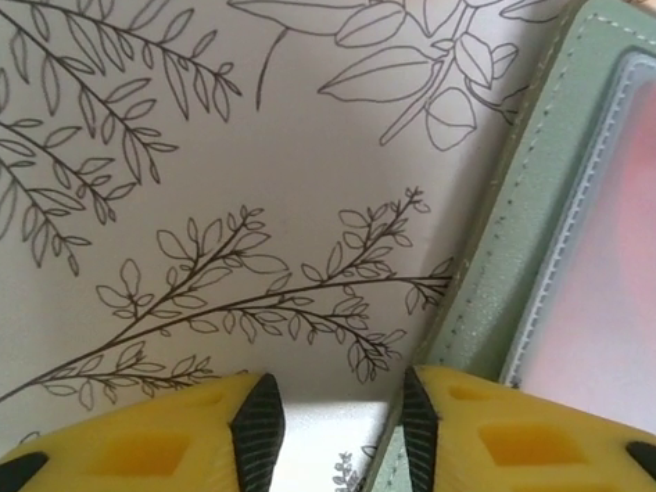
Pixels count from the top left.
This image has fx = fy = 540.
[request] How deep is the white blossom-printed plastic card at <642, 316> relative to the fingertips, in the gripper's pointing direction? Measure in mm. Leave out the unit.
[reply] 11
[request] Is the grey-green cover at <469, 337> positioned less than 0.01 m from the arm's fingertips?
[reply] no
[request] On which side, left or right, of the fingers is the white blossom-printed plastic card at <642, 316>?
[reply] right
